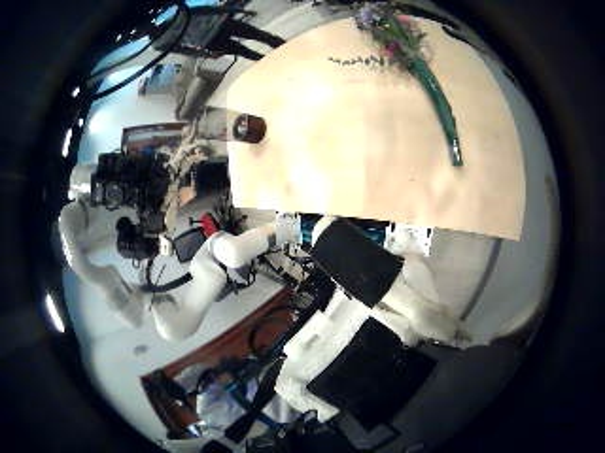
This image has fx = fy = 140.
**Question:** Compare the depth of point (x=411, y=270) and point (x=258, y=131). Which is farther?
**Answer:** point (x=258, y=131)

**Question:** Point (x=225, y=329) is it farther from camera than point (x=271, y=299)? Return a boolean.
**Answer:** false

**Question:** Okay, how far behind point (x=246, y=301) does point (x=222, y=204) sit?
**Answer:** Roughly 0.90 m.

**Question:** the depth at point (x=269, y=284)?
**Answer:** About 1.81 m.

